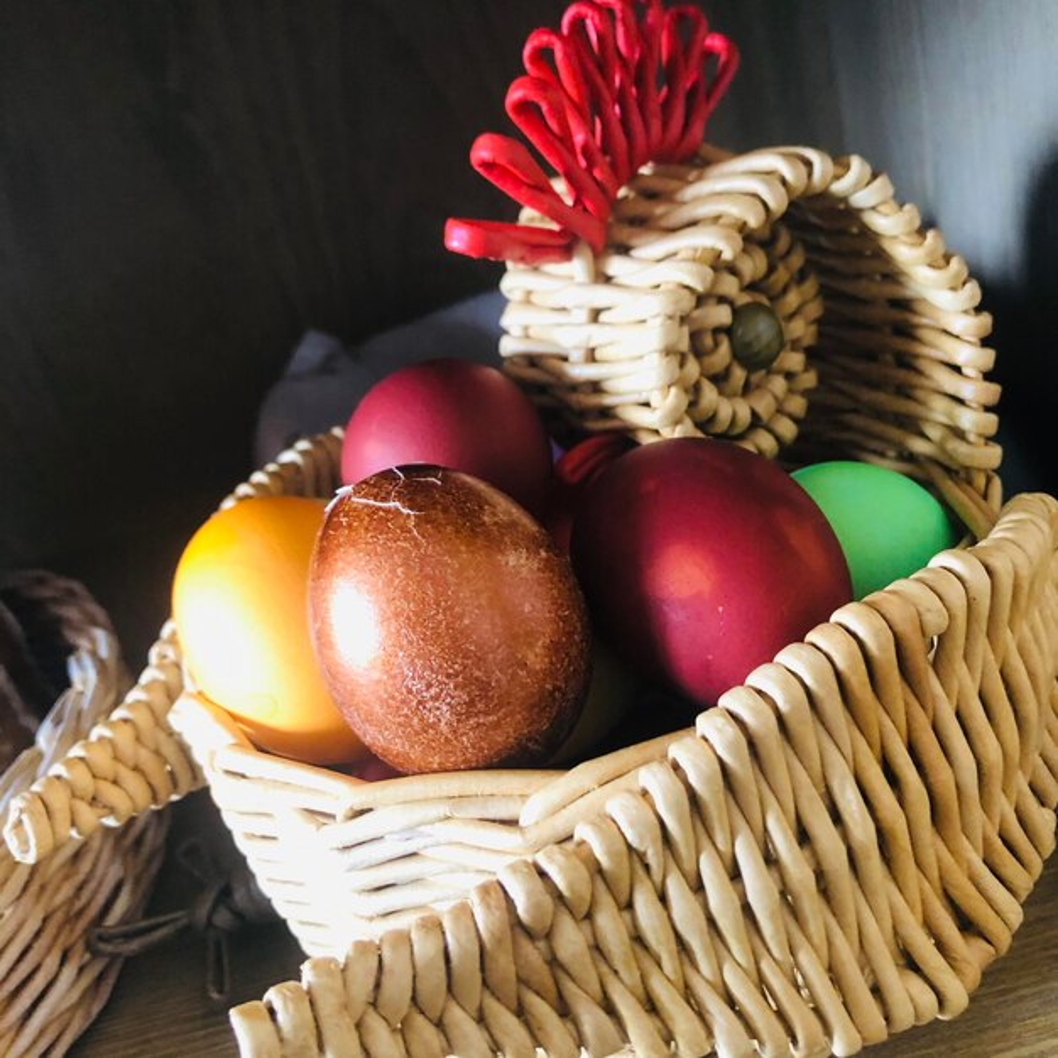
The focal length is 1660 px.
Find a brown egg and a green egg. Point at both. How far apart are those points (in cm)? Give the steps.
Brown egg: at (448, 622), depth ≈ 29.3 cm
Green egg: at (878, 521), depth ≈ 34.2 cm
Gap across the image ≈ 8.8 cm
Depth gap = 34.2 − 29.3 = 4.9 cm
Straight-line distance = √(gap across the image² + depth gap²) = √(8.8² + 4.9²) = 10.1 cm
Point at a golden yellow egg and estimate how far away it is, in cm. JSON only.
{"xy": [261, 626], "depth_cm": 32.4}
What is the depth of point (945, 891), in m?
0.297
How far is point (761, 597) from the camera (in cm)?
30.2
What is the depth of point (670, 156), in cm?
36.1
